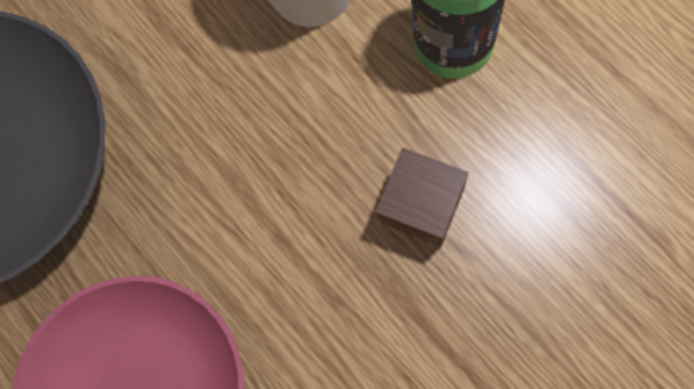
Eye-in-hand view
Query: From the camera's viewpoint, is the point at (x=614, y=156) closer in than the point at (x=167, y=58)? Reply YES or NO.
Result: YES
Query: Tell me the distance from the viewpoint to the point at (x=568, y=40).
Result: About 35.1 cm
Query: Find the depth of the cube at (x=421, y=196).
Result: About 30.5 cm
Query: how far away is the point at (x=675, y=188) from the camera in this shot
Result: About 32.3 cm
Query: Give me the depth of the bowl at (x=120, y=380).
Result: About 34.3 cm
Query: What's the depth of the point at (x=537, y=146) in this frame?
Result: About 34.0 cm
Query: Depth estimate for the point at (x=490, y=286), please.
Result: About 32.7 cm
Query: What is the distance between the camera and the point at (x=558, y=110)?
Result: About 34.3 cm
